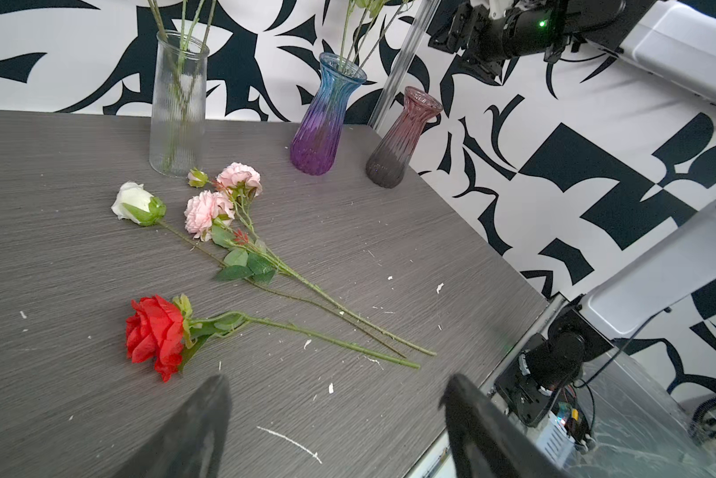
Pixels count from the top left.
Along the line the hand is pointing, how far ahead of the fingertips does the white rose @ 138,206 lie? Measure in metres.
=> 0.318
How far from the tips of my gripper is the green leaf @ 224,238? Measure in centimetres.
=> 39.8
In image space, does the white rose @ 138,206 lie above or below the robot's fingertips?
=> above
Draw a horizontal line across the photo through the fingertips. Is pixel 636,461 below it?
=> yes
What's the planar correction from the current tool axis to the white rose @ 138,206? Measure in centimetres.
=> left by 26.5, down by 7.6
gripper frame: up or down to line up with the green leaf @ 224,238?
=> down
